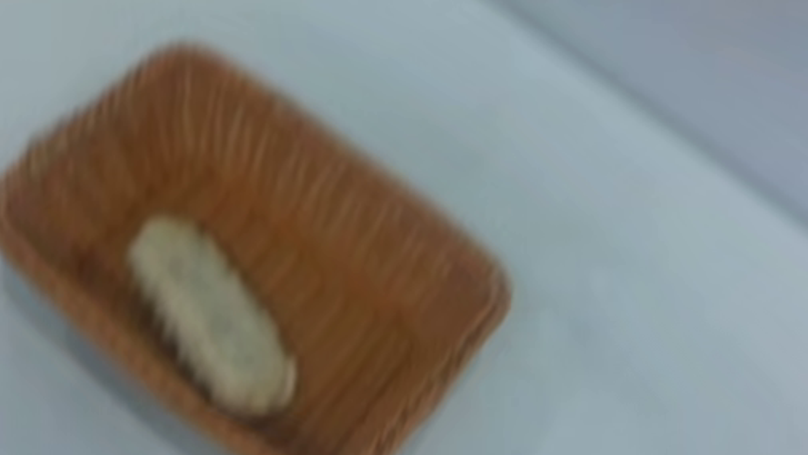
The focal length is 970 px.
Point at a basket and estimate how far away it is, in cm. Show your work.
Location: (382, 299)
Edges: (59, 124), (434, 409)
Apparent size = √((434 − 59)² + (409 − 124)²) = 471 px
True size ≈ 30.6 cm
Distance = focal length × true size ÷ apparent size = 970 × 30.6 ÷ 471 = 63.0 cm
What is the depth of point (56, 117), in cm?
74.7
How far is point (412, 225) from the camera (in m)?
0.651
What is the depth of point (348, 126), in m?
0.767
